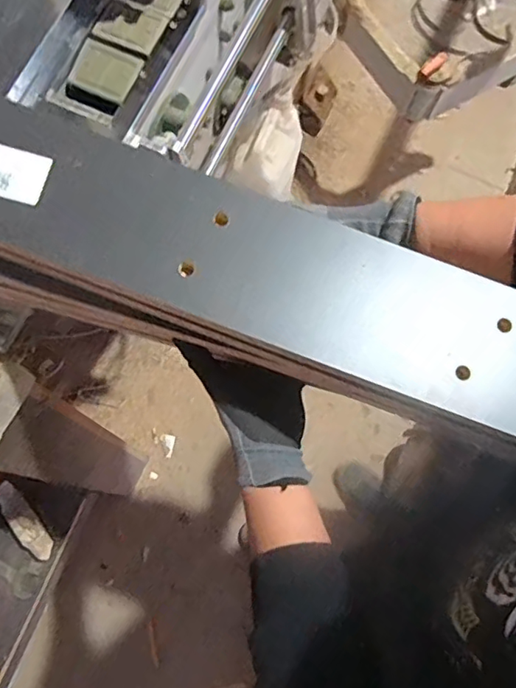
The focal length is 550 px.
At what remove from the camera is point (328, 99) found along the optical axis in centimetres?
174.9

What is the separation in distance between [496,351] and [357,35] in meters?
1.135

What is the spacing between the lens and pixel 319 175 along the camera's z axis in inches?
70.04

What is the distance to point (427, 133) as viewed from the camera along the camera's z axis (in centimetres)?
181.2

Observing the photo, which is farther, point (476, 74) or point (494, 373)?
point (476, 74)

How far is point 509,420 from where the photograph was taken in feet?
1.343

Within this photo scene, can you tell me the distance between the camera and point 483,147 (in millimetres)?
1839

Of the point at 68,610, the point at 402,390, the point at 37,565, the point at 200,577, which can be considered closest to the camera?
the point at 402,390

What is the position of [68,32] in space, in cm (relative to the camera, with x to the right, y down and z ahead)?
(-23.1, -37.3, 69.6)

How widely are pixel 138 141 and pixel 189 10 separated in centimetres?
19.3

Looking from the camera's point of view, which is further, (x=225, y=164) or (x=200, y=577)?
(x=200, y=577)

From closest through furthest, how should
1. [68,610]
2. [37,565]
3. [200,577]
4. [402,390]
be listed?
[402,390] → [37,565] → [68,610] → [200,577]

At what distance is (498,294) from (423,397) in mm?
105

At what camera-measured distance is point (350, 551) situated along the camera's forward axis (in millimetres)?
454

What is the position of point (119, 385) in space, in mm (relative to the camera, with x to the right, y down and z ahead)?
(-381, 119, 1489)

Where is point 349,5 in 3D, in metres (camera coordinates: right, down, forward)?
(0.200, -0.741, 1.294)

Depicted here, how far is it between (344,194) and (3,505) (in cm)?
135.7

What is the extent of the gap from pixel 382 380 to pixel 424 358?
0.038m

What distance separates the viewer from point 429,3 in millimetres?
2003

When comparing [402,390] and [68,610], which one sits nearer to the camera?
[402,390]

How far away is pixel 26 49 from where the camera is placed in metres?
0.683

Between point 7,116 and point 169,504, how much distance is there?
3.816 ft

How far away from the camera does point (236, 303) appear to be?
0.423 m
